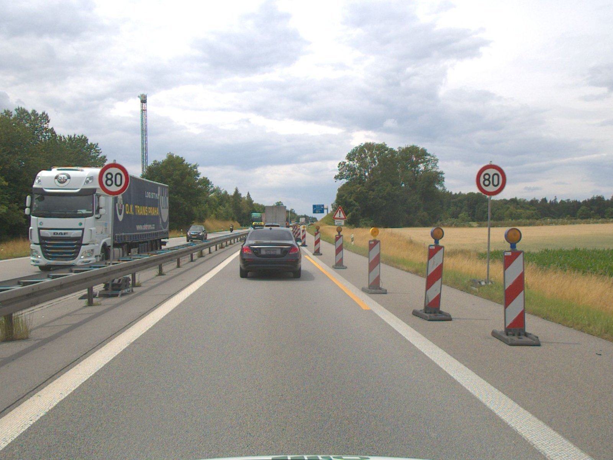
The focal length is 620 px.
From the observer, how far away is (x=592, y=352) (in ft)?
25.2

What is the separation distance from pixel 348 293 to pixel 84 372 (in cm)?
862

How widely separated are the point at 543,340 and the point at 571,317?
2.10m

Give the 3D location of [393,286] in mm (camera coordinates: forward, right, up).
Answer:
(15540, 2166, -1353)

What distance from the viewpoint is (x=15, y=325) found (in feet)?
29.0

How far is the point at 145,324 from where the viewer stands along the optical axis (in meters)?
9.38

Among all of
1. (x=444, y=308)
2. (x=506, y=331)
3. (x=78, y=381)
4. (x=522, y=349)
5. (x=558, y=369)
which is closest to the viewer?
(x=78, y=381)

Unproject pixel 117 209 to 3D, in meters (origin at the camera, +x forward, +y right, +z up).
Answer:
(26.40, -8.16, 0.83)

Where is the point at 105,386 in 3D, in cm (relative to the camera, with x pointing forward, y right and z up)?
(595, -195, -145)

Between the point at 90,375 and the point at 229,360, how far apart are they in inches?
60.9

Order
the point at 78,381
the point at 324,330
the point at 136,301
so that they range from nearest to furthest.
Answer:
the point at 78,381
the point at 324,330
the point at 136,301

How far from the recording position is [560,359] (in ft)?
24.1

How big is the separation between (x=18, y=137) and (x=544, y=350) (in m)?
76.3

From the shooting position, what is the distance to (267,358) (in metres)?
7.14

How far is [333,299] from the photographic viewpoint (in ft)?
42.8

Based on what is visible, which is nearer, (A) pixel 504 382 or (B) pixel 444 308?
(A) pixel 504 382

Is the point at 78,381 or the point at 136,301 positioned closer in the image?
the point at 78,381

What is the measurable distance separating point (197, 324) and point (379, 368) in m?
3.72

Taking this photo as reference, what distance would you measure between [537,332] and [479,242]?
2737 inches

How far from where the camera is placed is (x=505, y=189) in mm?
15083

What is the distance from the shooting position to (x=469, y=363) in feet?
23.1

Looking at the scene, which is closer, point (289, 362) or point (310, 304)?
point (289, 362)

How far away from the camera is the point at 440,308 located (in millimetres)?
11773
